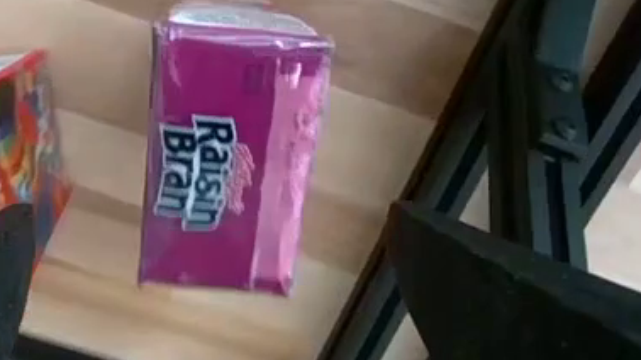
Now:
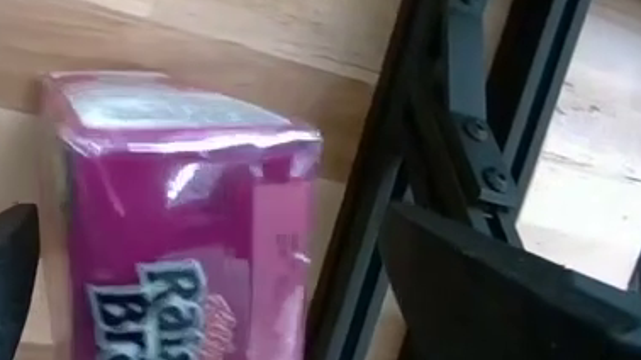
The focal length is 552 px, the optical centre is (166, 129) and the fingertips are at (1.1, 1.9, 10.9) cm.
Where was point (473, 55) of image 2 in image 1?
[579, 9]
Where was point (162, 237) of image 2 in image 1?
[209, 99]
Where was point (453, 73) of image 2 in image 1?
[549, 24]
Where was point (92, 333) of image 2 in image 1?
[163, 157]
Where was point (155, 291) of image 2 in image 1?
[200, 134]
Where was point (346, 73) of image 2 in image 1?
[454, 20]
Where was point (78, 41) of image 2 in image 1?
out of view
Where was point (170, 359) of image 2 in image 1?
[207, 181]
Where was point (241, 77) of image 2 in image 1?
[346, 13]
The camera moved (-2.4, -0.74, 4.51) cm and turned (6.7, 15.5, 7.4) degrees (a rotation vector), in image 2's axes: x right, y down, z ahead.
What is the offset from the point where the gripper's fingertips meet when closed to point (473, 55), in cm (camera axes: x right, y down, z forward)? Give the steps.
Match in image 1: (579, 9)
Lens distortion: small
Corrected for the turn = (579, 9) rotated by (-6.7, -15.5, -7.4) degrees = (365, 52)
Shift in x = 365 − 473 = -108 px
Pixels from centre = 365 − 166 = 199 px
Depth = (focal length × move right − pixels from centre × move ahead) ÷ shift = (552 × (-2.4) − 199 × 4.51) ÷ (-108) = (-1324.8 − 897.49) ÷ (-108) = -2222.29 ÷ (-108) = 20.6 cm
Right of the camera = (x − centre x) × depth ÷ focal length = (473 − 166) × 20.6 ÷ 552 = 11.5 cm
Down from the camera = (y − centre y) × depth ÷ focal length = (55 − 129) × 20.6 ÷ 552 = -2.8 cm
From the fingertips = (right, down, depth) − fingertips = (11.5, -2.8, 20.6) − (1.1, 1.9, 10.9) = (10.4, -4.7, 9.7) cm
Is that point where the fingertips would close? no
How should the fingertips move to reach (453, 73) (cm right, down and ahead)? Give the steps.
Match in image 1: (549, 24)
Lens distortion: small
Corrected for the turn = (549, 24) rotated by (-6.7, -15.5, -7.4) degrees = (345, 66)
Shift in x = 345 − 453 = -108 px
Pixels from centre = 345 − 166 = 179 px
Depth = (focal length × move right − pixels from centre × move ahead) ÷ shift = (552 × (-2.4) − 179 × 4.51) ÷ (-108) = (-1324.8 − 807.29) ÷ (-108) = -2132.09 ÷ (-108) = 19.7 cm
Right of the camera = (x − centre x) × depth ÷ focal length = (453 − 166) × 19.7 ÷ 552 = 10.2 cm
Down from the camera = (y − centre y) × depth ÷ focal length = (73 − 129) × 19.7 ÷ 552 = -2.0 cm
From the fingertips = (right, down, depth) − fingertips = (10.2, -2.0, 19.7) − (1.1, 1.9, 10.9) = (9.1, -3.9, 8.8) cm
Is that point where the fingertips would close? no
